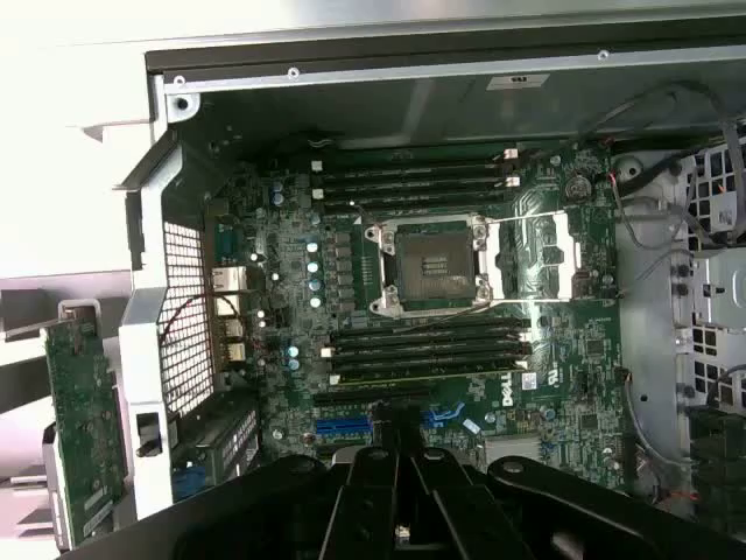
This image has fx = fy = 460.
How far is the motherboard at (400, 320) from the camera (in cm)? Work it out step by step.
Physical size: about 30.2 cm
Opposite edges: (220, 326), (618, 313)
Size in the image = sqrt((618 - 220)^2 + (326 - 313)^2) = 398 px
Distance = focal length * physical size / size in the image = 460 * 30.2 / 398 = 34.9 cm
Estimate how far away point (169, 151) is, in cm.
21.3
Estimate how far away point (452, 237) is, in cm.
34.8
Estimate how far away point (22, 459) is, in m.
0.362
